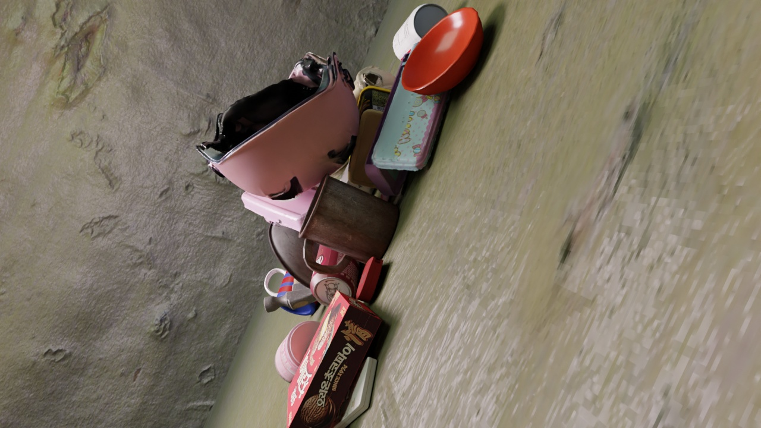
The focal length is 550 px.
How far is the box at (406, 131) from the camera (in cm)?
72.8
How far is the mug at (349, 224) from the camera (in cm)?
70.4
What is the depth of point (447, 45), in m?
0.645
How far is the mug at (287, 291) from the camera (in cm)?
101.7
